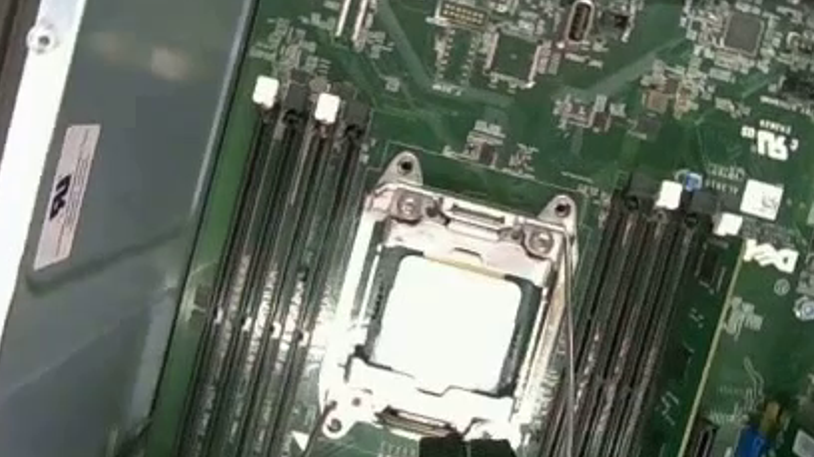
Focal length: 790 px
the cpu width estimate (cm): 4.5
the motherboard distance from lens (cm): 27.4
